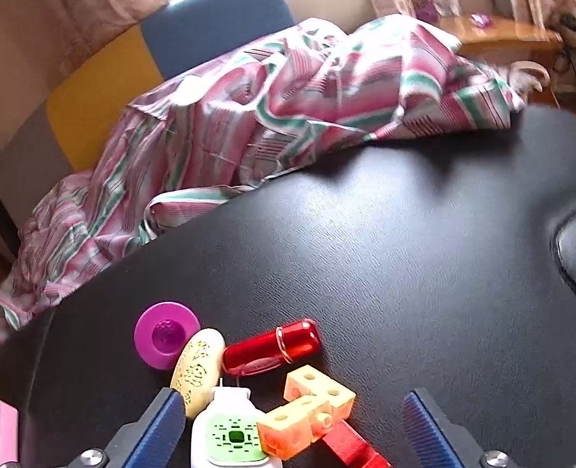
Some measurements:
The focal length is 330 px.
1. Report the depth value at pixel (442,151). A rough figure will do. Tell me briefly.
Depth: 33 centimetres.
2. Please give distance of pixel (447,177) from pixel (373,181). A rough figure will do. Tell me briefly.
Estimated: 8 centimetres.
3. Camera-to-pixel (189,78) range? A rough figure will do. Tell me briefly.
Approximately 60 centimetres.
